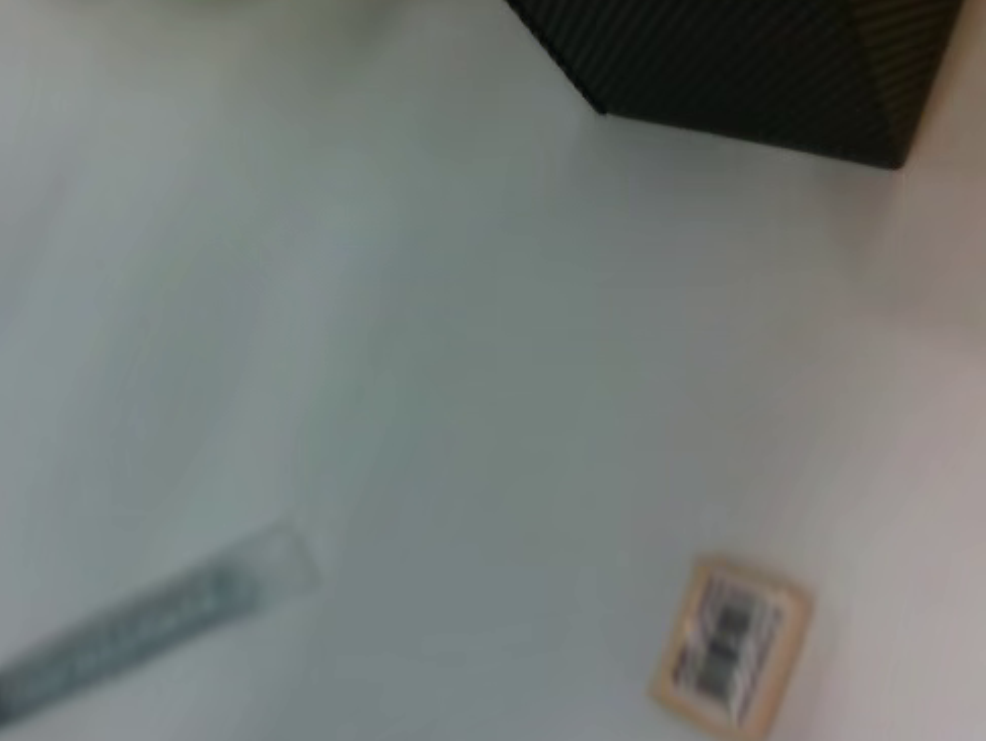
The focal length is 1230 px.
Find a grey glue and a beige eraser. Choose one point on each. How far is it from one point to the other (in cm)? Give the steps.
Grey glue: at (104, 636), depth ~ 32.3 cm
Beige eraser: at (729, 650), depth ~ 24.6 cm
Offset across the image ~ 14.0 cm
Depth offset = 32.3 - 24.6 = 7.7 cm
Total distance = sqrt(offset across the image**2 + depth offset**2) = sqrt(14.0**2 + 7.7**2) = 16.0 cm
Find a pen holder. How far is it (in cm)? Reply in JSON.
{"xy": [700, 9], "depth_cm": 21.8}
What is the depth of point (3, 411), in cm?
36.9
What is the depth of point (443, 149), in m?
0.314
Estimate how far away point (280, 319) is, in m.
0.327
